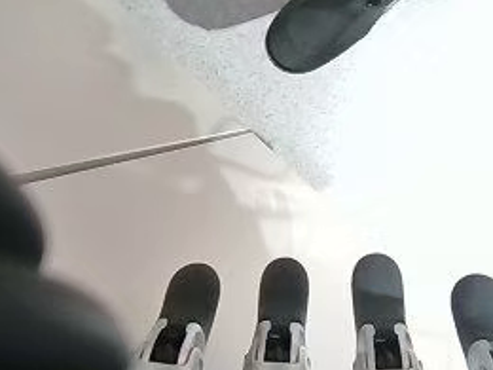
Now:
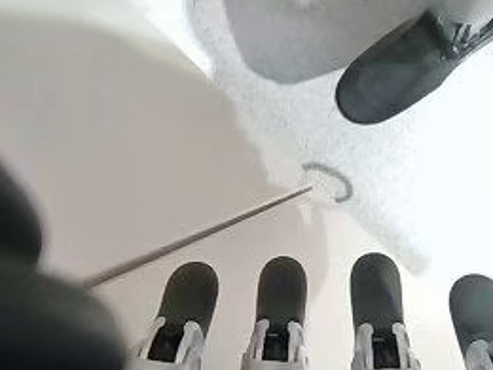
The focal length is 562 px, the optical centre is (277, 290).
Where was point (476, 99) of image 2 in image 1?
[402, 48]
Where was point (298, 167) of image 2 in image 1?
[231, 116]
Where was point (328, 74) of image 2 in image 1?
[257, 20]
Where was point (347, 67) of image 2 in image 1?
[276, 14]
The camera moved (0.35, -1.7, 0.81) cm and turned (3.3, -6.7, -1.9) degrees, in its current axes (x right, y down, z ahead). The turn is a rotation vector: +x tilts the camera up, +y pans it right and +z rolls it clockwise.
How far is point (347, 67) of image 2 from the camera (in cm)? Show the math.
In image 1: (276, 14)
Lens distortion: small
Corrected for the turn = (276, 14) rotated by (-3.3, 6.7, 1.9) degrees = (350, 52)
Parallax in y = 52 - 67 = -15 px
Pixels from centre = 52 - 290 = -238 px
Depth = (focal length * move down - pixels from centre * move ahead) / parallax = (562 * (-1.7) - (-238) * 0.81) / (-15) = (-955.4 - (-192.78)) / (-15) = -762.62 / (-15) = 50.8 cm
